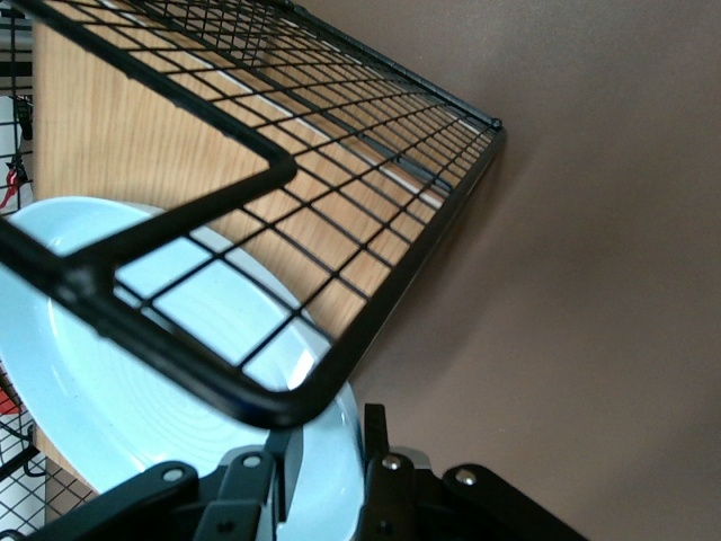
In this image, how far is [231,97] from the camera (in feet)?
0.365

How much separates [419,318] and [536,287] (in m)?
0.088

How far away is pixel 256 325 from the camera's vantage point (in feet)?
0.520

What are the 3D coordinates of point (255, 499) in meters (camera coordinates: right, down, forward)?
(-0.025, 0.052, 0.098)

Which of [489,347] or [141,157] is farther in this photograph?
[489,347]

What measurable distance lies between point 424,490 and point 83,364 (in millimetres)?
187

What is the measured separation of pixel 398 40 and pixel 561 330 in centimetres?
21.4

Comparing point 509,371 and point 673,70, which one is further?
point 509,371

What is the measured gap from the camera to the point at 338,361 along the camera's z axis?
0.173 feet

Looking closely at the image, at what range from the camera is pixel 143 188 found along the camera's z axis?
0.156 m

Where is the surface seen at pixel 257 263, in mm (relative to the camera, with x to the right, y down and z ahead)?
(-34, -3, 140)

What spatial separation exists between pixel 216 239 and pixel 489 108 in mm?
186

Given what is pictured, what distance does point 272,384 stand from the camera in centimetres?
16.8

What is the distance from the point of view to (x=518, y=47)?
0.774 feet

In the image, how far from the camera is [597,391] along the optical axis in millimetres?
303

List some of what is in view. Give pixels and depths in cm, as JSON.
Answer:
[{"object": "pale blue plate", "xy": [101, 383], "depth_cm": 21.8}]

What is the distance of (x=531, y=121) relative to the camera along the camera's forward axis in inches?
9.77

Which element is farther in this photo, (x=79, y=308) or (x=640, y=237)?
(x=640, y=237)
